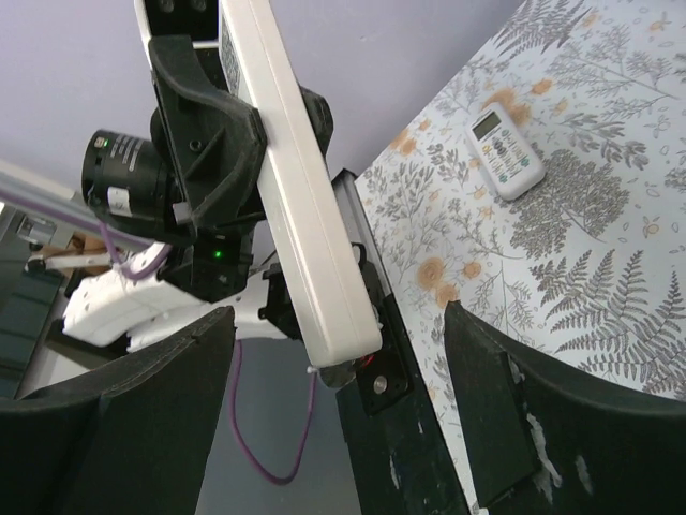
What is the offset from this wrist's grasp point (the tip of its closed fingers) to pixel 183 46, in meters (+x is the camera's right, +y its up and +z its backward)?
(-0.080, 0.129, -0.065)

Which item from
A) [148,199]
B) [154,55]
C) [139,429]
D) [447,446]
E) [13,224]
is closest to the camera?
[139,429]

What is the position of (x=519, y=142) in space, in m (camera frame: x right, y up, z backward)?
(0.180, 0.123, -0.429)

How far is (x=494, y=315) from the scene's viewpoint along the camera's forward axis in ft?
1.306

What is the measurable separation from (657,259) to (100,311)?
0.492 meters

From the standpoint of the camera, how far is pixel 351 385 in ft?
1.678

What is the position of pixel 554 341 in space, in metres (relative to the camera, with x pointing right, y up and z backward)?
(0.175, -0.066, -0.347)

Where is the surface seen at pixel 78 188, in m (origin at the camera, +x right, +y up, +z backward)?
(-0.416, 0.116, -0.655)

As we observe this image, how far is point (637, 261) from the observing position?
0.322 metres

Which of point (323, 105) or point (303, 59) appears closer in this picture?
point (323, 105)

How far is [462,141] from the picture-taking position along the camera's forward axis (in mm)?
527

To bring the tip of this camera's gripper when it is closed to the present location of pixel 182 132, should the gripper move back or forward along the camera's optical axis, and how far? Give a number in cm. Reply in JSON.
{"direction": "forward", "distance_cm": 6.1}

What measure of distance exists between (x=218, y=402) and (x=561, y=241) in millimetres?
346

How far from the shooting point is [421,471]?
39.6 cm

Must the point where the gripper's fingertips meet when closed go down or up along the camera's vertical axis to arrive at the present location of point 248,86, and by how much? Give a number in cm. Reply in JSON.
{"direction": "up", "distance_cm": 8.4}

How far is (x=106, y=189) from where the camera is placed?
28.0 cm

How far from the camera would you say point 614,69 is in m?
0.402

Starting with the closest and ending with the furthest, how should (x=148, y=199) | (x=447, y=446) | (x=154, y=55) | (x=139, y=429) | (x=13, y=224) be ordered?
(x=139, y=429) → (x=154, y=55) → (x=148, y=199) → (x=447, y=446) → (x=13, y=224)

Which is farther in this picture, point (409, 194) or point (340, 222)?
point (409, 194)

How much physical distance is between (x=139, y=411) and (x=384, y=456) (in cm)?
40.1

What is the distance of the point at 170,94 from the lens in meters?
0.211

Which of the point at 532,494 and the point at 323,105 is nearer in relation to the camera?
the point at 532,494

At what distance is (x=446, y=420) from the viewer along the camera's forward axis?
394mm

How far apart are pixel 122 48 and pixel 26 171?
25.4 cm

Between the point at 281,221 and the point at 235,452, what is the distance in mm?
606

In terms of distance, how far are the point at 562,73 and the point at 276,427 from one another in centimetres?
56.7

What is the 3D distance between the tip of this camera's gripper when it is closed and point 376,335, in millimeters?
20
